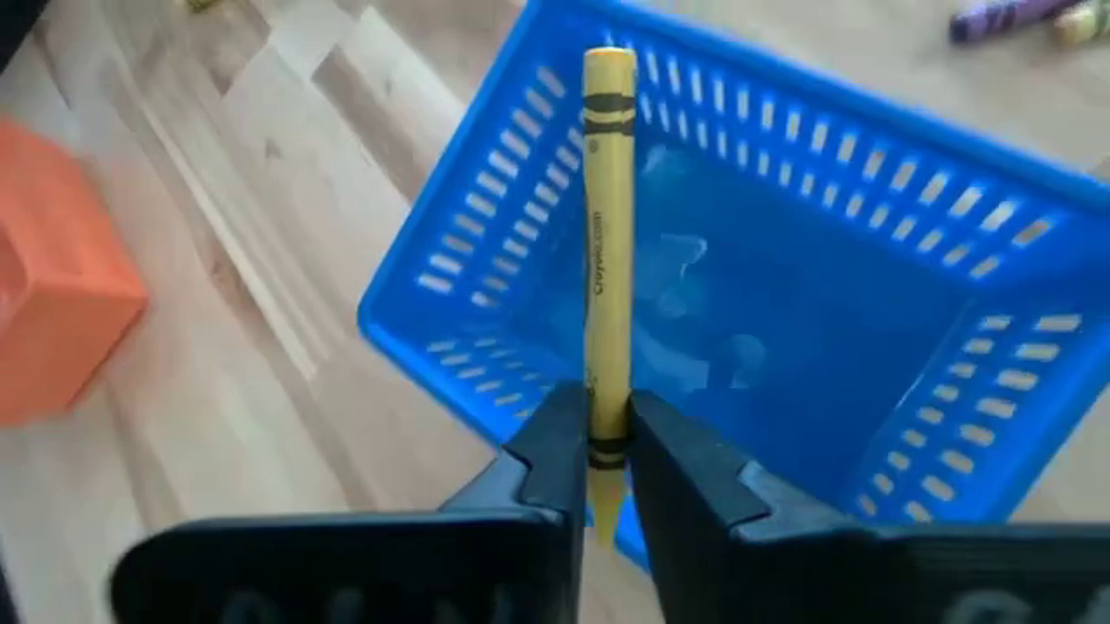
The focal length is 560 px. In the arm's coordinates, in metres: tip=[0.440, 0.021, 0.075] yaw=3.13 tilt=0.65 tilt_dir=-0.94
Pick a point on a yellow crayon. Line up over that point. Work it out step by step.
Yellow crayon: pixel (606, 260)
Spot straight below the gripper: (699, 404)
Offset right in the picture ≈ 0.004 m
Offset up in the picture ≈ 0.025 m
Picture right, in the arm's axes = (cos(yaw), sin(yaw)) = (cos(3.13), sin(3.13)) = (-1.000, 0.012)
Picture up, in the arm's axes = (-sin(yaw), cos(yaw)) = (-0.012, -1.000)
Move = offset right × picture right + offset up × picture up = 0.004 × (-1.000, 0.012) + 0.025 × (-0.012, -1.000) = (-0.004, -0.025) m
Goal = tip + move = (0.440, 0.021) + (-0.004, -0.025) = (0.436, -0.004) m
Distance to move = √((-0.004)² + (-0.025)²) = 0.025 m
Lined up before the move (within 0.02 m)? 0.025 ≥ 0.02, so no
